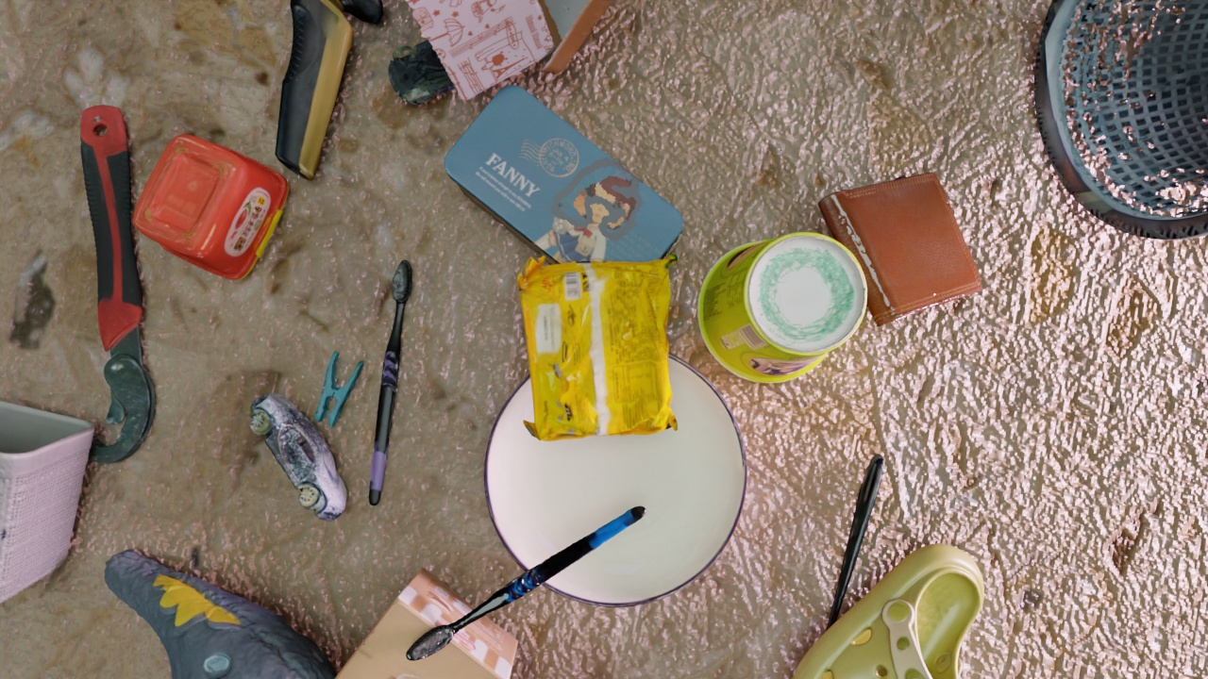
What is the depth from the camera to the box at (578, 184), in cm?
64.4
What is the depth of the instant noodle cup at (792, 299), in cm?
61.1
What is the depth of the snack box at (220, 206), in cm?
62.8
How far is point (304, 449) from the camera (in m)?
0.620
